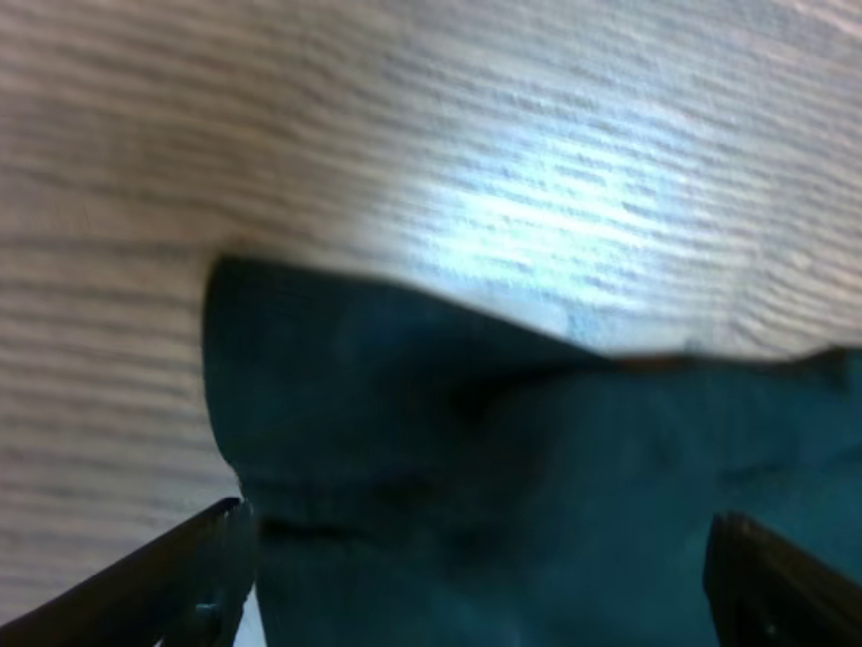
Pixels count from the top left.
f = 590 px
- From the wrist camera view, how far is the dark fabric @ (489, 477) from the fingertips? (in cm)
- 6.5 cm
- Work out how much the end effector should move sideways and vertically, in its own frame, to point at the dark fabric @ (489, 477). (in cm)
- 0.2 cm right; 3.6 cm down
